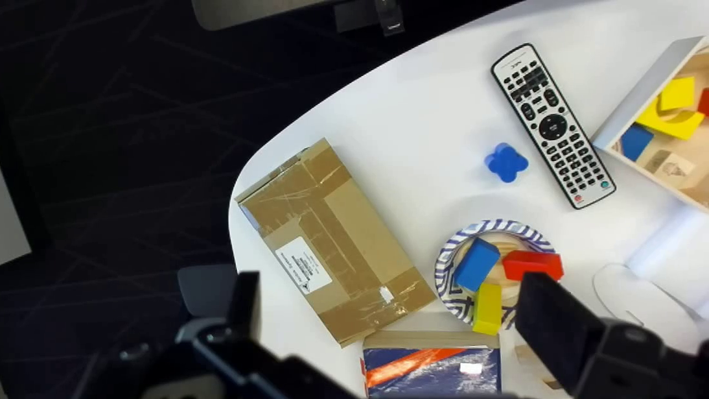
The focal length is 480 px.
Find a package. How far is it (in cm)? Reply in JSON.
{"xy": [339, 242], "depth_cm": 62.3}
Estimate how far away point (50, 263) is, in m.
1.879
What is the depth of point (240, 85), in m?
1.452
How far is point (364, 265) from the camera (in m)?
0.622
